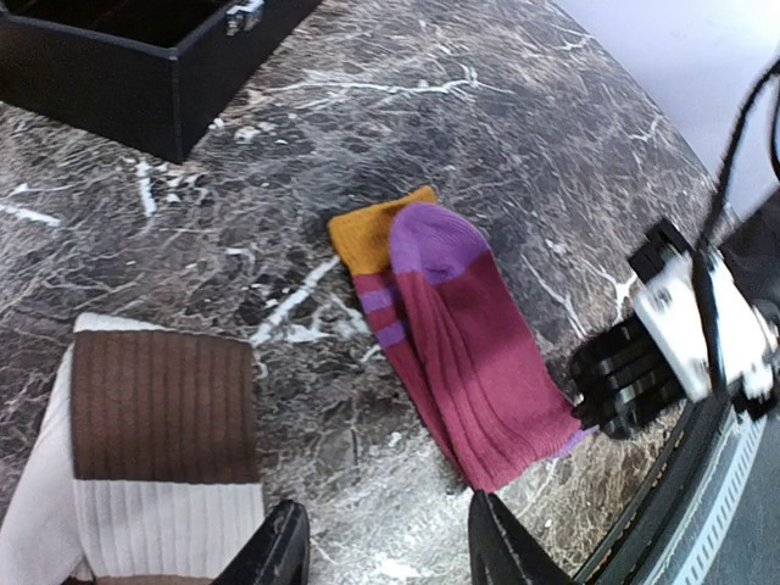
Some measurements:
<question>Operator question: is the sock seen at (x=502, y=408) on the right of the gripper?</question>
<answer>Yes.</answer>
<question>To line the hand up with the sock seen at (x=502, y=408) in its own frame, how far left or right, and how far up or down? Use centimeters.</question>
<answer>Go 6.1 centimeters to the right and 5.3 centimeters down.</answer>
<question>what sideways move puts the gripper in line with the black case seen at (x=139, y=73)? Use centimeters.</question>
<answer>Estimate: 11.5 centimeters to the left.</answer>
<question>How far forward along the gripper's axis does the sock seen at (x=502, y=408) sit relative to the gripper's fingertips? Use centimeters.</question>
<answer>Roughly 10.1 centimeters.</answer>
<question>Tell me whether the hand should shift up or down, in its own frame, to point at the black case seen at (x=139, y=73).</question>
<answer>The gripper should go up.</answer>
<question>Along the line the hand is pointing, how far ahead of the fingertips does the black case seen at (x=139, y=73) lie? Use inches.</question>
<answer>4.8 inches ahead.</answer>
